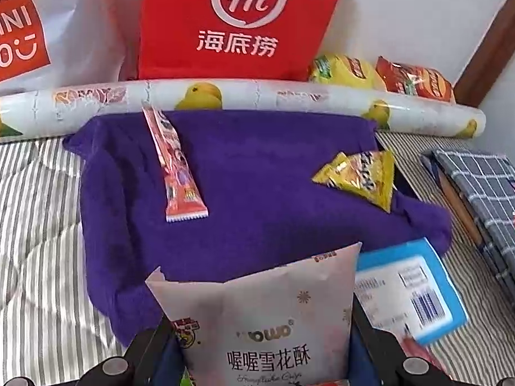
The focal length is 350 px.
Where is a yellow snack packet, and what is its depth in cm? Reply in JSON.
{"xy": [365, 175], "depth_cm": 35.9}
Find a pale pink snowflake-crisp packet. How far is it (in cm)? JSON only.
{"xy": [265, 332], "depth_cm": 9.6}
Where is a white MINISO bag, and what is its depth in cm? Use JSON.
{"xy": [9, 0], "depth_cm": 20.9}
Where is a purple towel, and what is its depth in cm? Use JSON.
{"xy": [252, 162], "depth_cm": 37.8}
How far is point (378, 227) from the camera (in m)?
0.363
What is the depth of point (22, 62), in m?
0.265
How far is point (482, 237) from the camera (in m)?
0.397
